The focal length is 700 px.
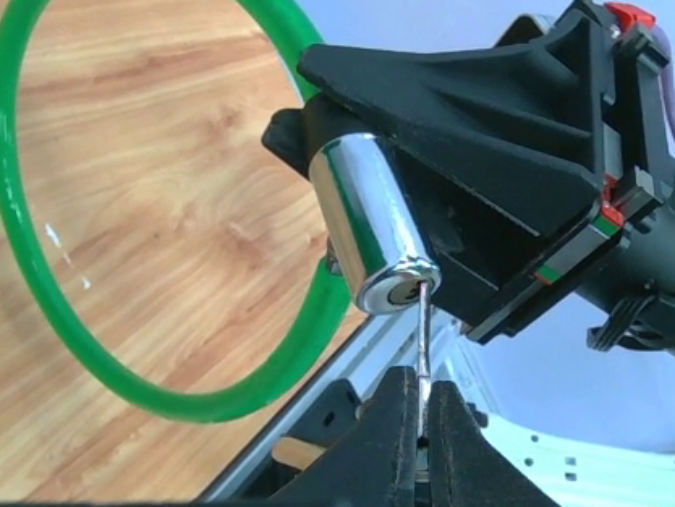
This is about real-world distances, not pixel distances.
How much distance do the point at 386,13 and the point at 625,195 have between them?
533 millimetres

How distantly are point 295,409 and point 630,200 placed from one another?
0.39 metres

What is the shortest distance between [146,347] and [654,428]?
54.4 centimetres

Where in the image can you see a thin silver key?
(421, 336)

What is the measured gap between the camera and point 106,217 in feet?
1.50

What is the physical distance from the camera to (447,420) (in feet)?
0.36

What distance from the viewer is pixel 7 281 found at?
15.60 inches

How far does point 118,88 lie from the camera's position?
49.6 cm

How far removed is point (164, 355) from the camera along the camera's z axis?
45.7 centimetres

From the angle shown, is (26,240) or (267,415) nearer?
(26,240)

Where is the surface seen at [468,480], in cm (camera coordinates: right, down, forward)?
(1.6, 2.8, 8.5)

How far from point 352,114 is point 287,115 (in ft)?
0.07

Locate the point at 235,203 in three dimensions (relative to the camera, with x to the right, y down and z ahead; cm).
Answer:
(-7.5, -3.7, 55.0)

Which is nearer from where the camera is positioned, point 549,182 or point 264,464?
point 549,182

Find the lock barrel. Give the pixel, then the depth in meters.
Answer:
(373,227), 0.159 meters

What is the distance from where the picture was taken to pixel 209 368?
481 mm

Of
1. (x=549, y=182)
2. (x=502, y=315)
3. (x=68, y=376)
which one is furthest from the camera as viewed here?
(x=68, y=376)

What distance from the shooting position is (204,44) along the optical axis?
575mm

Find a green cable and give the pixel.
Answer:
(4,122)

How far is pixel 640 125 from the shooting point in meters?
0.20
